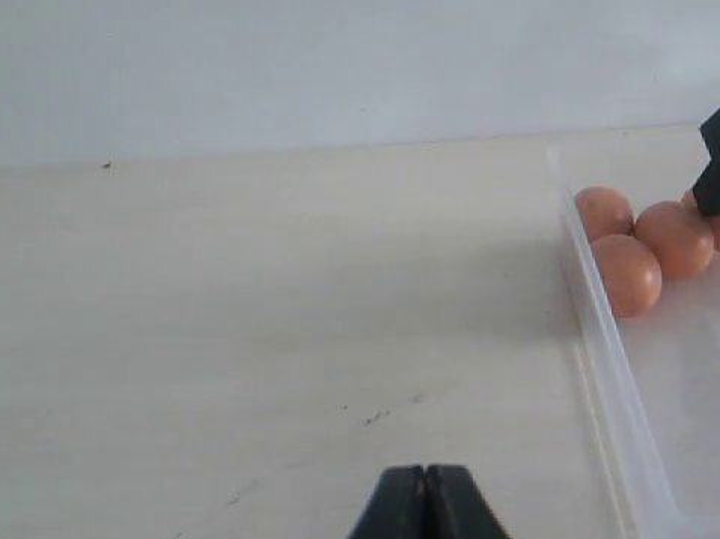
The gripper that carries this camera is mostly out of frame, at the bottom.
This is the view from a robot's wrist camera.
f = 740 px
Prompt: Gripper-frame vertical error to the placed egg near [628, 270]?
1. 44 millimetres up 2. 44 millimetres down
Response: 2

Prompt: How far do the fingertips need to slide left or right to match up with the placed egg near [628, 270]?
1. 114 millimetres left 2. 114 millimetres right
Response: 2

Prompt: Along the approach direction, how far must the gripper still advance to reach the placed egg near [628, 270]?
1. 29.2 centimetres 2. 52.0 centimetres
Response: 1

